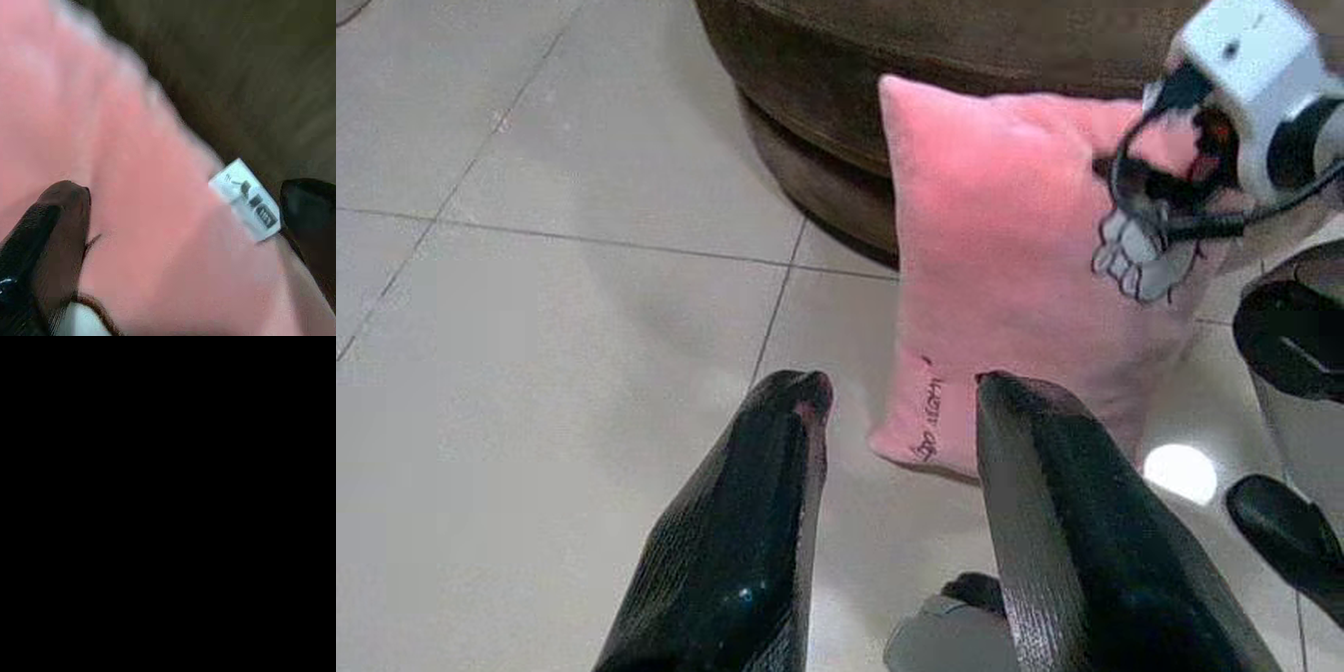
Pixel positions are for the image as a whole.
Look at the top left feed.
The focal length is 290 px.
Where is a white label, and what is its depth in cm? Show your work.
Pixel: (246, 197)
Opposite edges: (223, 169), (275, 233)
Apparent size = √((275 − 223)² + (233 − 169)²) = 82 px
Real size ≈ 3.0 cm
Depth = focal length × real size / apparent size = 290 × 3.0 / 82 = 10.6 cm
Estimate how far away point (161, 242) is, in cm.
10.2
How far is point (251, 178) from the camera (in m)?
0.113
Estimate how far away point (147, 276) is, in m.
0.096
